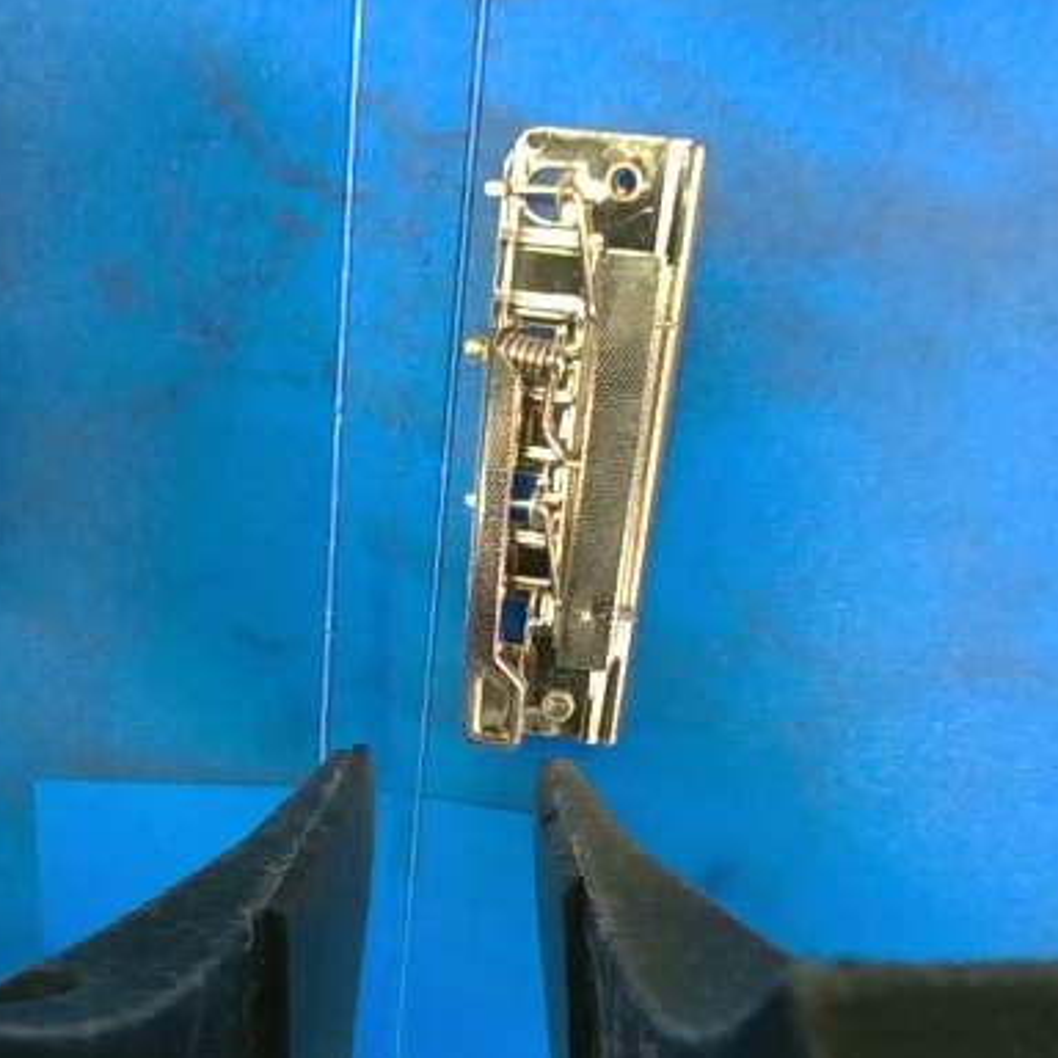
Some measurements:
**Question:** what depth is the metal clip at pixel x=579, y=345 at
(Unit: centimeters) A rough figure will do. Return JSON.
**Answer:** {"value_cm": 17}

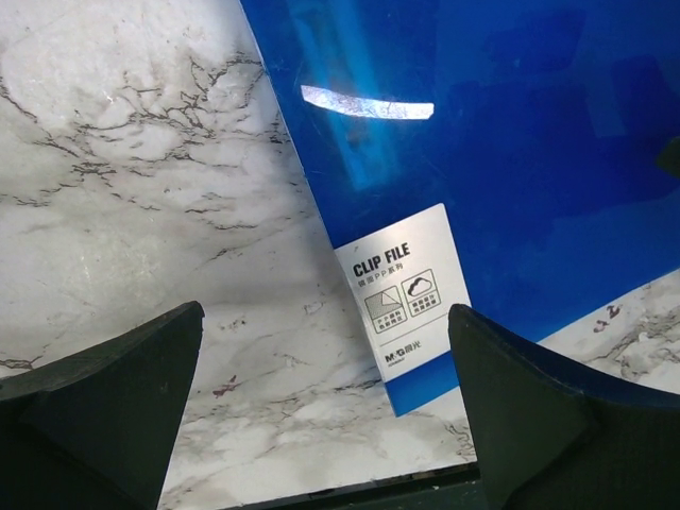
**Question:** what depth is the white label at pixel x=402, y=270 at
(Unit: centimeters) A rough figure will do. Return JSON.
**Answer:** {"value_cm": 18}

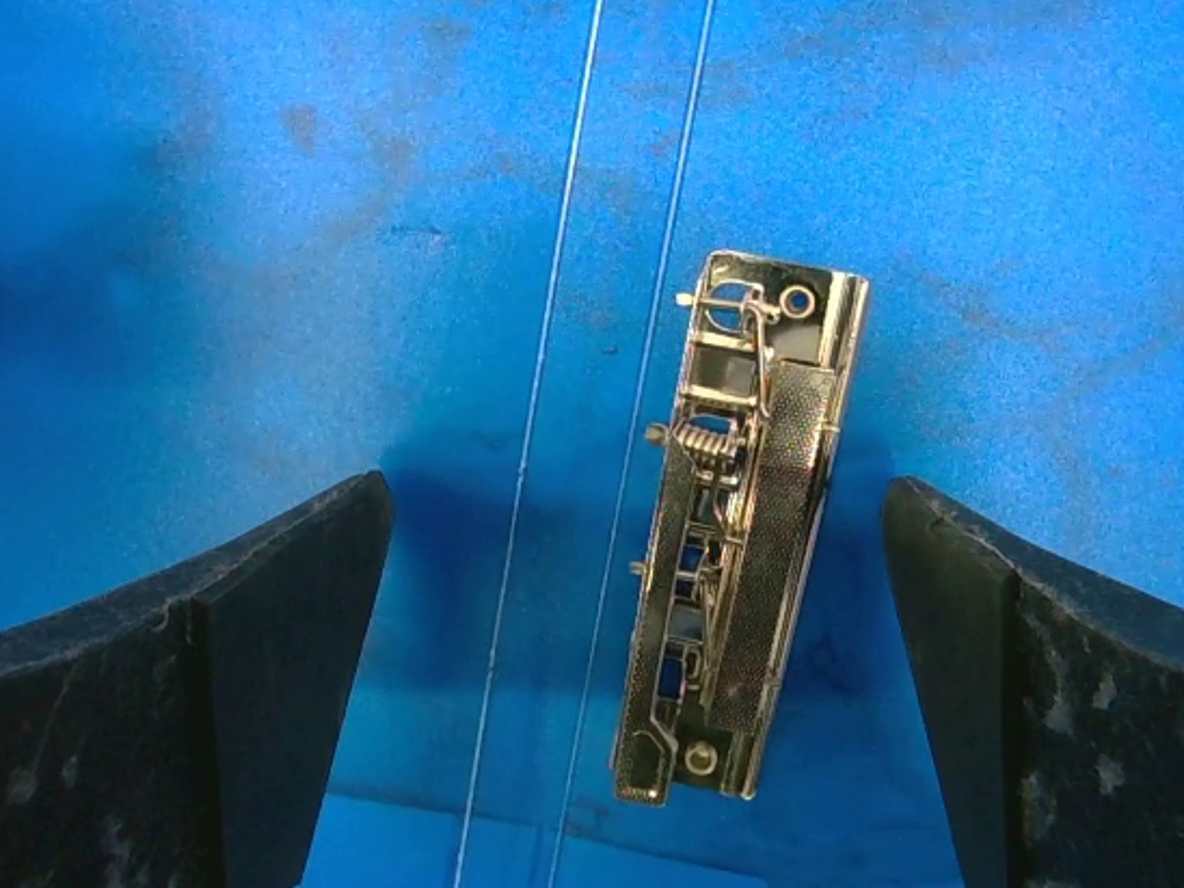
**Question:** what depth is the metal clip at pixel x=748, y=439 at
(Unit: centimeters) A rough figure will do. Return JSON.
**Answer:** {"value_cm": 13}

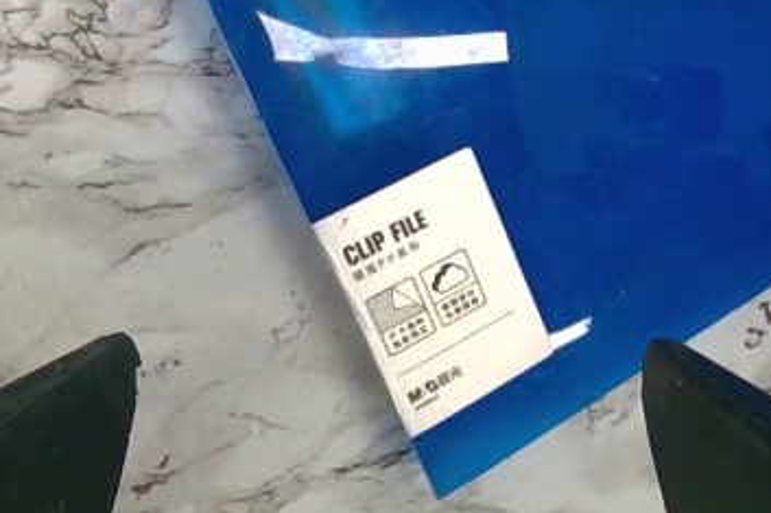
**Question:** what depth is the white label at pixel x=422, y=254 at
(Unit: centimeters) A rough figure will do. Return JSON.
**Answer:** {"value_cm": 25}

